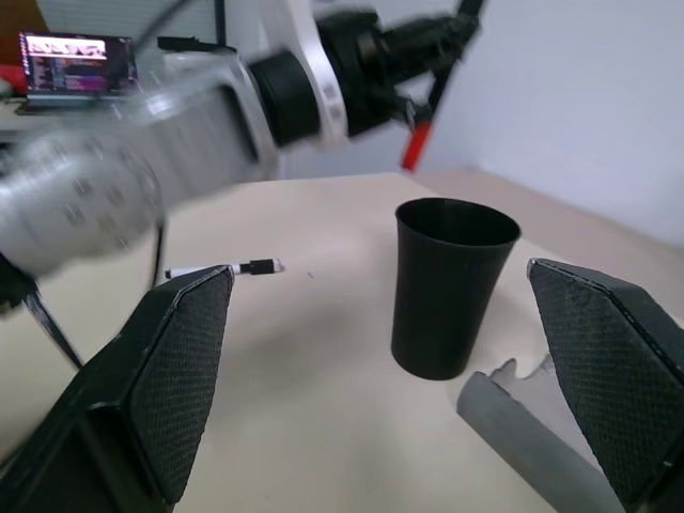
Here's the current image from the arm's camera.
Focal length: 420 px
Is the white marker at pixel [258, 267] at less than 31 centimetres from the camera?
no

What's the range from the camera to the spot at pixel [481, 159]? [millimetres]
793 millimetres

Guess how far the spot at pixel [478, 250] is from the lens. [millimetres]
237 millimetres

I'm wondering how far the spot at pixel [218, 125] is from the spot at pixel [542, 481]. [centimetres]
24.6 centimetres

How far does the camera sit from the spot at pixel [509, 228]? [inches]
11.1 inches

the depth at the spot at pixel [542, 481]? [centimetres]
22.8 centimetres

